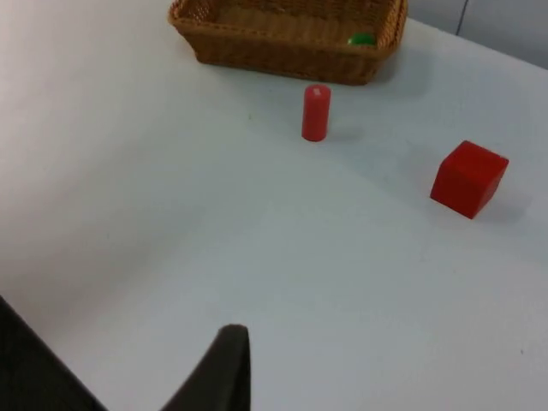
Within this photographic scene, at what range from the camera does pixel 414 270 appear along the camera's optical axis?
482mm

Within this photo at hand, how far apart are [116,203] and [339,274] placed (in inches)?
9.47

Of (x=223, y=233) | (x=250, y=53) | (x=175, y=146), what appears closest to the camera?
(x=223, y=233)

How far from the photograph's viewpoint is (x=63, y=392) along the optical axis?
405mm

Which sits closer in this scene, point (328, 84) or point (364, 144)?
point (364, 144)

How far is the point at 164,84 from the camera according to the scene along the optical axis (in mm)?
683

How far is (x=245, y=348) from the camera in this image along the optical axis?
0.338ft

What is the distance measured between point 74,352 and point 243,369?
37.7 centimetres

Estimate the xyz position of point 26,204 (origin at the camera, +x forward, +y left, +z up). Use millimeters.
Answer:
(538, 252, 17)

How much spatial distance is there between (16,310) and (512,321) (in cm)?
42.4

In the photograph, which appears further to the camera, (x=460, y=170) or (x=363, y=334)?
(x=460, y=170)

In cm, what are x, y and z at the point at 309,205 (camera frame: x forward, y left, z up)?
(53.8, -3.8, 1.6)

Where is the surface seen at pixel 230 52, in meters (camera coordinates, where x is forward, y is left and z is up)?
(0.677, 0.055, 0.217)

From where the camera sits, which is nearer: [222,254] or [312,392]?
[312,392]

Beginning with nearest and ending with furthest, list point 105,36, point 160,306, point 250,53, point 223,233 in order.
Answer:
point 160,306 → point 223,233 → point 250,53 → point 105,36

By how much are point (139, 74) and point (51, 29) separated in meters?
0.189

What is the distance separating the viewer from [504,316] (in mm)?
450

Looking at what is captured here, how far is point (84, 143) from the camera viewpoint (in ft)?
1.982

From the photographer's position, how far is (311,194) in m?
0.548

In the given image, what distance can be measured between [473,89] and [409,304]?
355 millimetres

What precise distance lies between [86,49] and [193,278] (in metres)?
0.439

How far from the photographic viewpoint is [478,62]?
2.359ft

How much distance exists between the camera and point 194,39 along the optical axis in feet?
2.198
